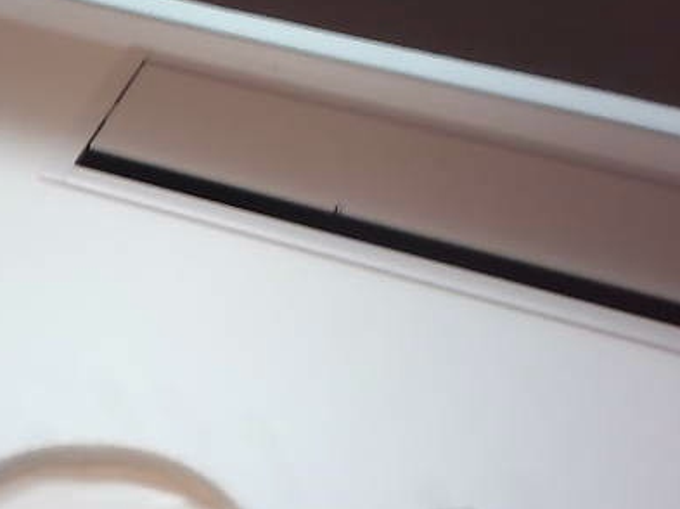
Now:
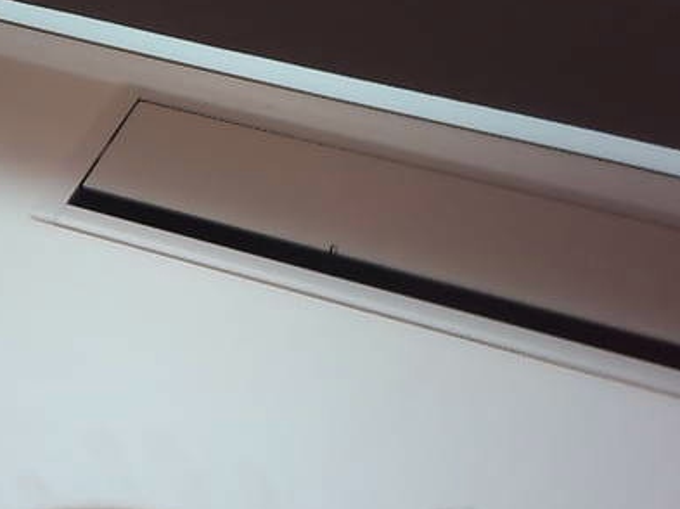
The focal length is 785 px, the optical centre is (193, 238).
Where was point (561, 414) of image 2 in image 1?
[562, 370]
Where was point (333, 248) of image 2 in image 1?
[338, 208]
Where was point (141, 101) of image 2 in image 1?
[146, 62]
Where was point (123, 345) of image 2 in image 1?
[131, 303]
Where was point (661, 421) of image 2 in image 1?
[661, 376]
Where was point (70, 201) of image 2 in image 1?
[77, 162]
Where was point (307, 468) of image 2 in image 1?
[312, 421]
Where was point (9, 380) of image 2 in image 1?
[20, 337]
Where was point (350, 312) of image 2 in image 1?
[355, 271]
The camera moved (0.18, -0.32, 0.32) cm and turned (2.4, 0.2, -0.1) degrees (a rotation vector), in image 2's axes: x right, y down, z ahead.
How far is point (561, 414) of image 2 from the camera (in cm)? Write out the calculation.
In image 1: (562, 370)
Lens distortion: small
Without the rotation = (562, 370) rotated by (-2.4, -0.2, 0.1) degrees = (561, 404)
Disparity in y = 404 - 414 = -10 px
Pixels from centre = 404 - 238 = 166 px
Depth = (focal length × move down - pixels from centre × move ahead) / disparity = (785 × (-0.32) - 166 × 0.32) / (-10) = (-251.2 - 53.12) / (-10) = -304.32 / (-10) = 30.4 cm
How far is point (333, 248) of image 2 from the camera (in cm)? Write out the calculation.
In image 1: (338, 208)
Lens distortion: small
Without the rotation = (338, 208) rotated by (-2.4, -0.2, 0.1) degrees = (335, 241)
Disparity in y = 241 - 248 = -7 px, too small to triangulate
Estimated depth ≈ 35.6 cm
